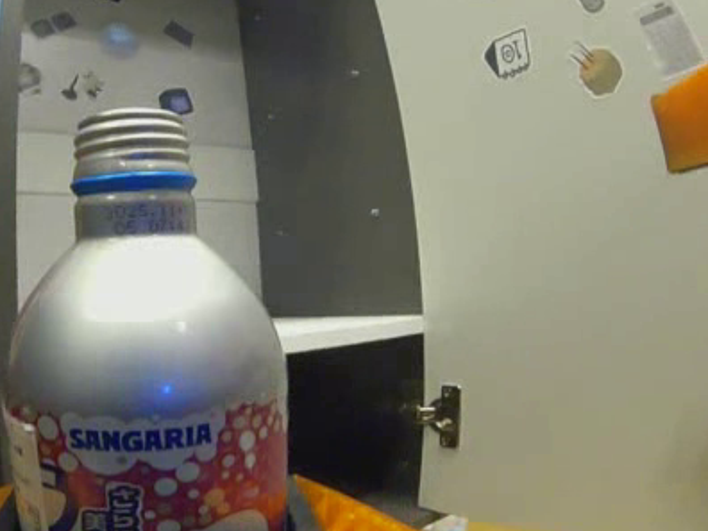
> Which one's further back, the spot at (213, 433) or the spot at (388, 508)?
The spot at (388, 508)
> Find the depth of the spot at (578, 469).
39.2 centimetres
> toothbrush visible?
No
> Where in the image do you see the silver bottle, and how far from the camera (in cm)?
(145, 472), 9.3 centimetres
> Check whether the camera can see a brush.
No
